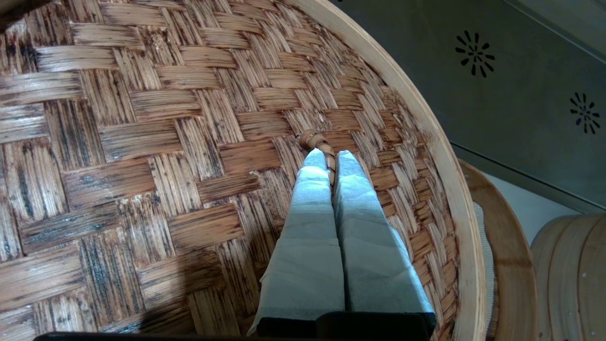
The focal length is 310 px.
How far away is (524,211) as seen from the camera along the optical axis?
45.0 centimetres

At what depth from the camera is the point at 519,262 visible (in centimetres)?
33.2

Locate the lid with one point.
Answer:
[142,142]

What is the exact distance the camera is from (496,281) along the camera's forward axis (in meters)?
0.35
